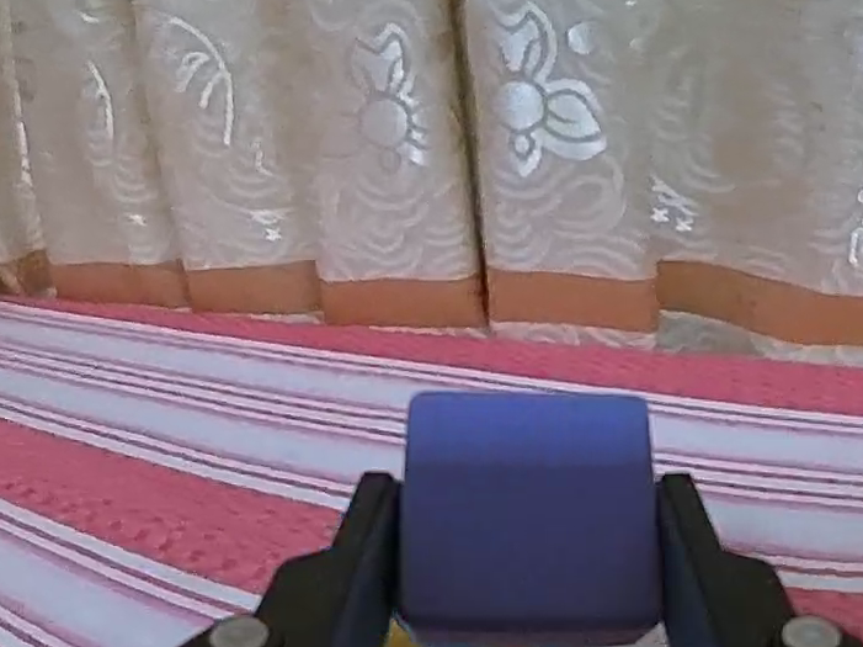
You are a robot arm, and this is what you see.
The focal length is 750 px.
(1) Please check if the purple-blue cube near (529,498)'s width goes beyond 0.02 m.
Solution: yes
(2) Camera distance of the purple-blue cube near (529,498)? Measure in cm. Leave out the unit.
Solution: 11.0
